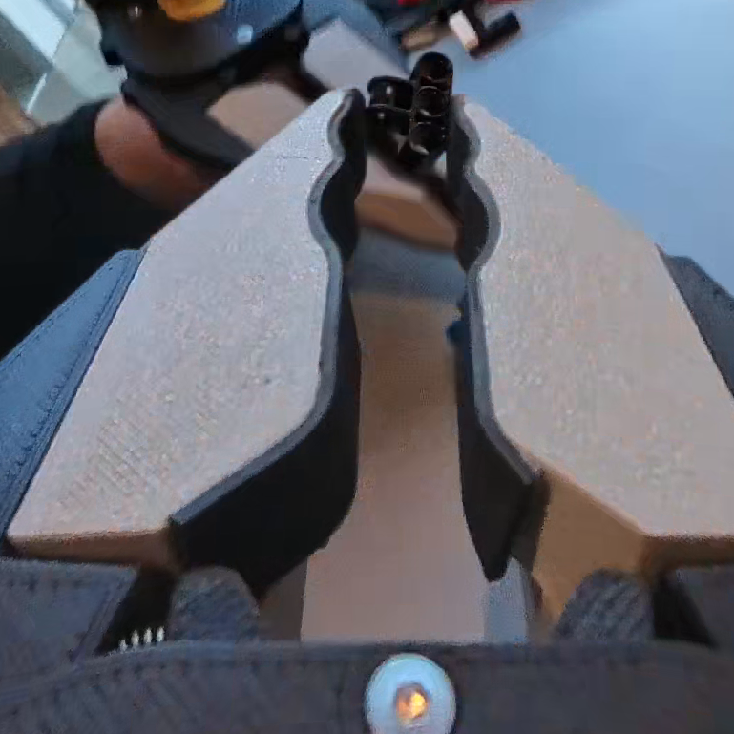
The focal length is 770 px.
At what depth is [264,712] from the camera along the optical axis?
0.057 metres

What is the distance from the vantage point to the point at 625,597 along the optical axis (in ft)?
0.211

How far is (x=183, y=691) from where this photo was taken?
58mm

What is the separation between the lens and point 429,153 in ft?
0.460

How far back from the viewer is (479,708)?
0.186 feet

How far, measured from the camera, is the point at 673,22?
0.301 m

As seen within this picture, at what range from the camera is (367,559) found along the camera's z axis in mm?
246
